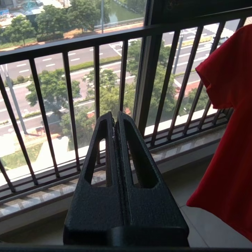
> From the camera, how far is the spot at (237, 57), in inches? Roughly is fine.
19 inches
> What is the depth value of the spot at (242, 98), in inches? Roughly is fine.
20 inches
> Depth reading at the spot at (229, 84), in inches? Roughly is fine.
20 inches
